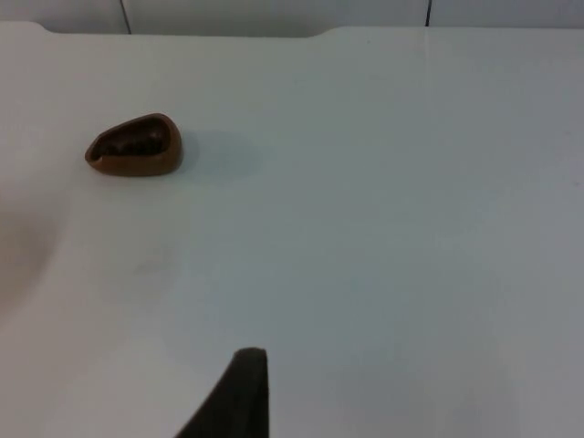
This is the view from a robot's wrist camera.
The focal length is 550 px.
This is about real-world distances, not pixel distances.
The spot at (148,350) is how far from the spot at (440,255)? 10.1 in
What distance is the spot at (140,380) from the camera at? 16.5 in
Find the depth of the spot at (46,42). 29.0 in
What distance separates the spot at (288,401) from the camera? 15.8 in
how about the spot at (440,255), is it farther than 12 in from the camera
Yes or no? Yes
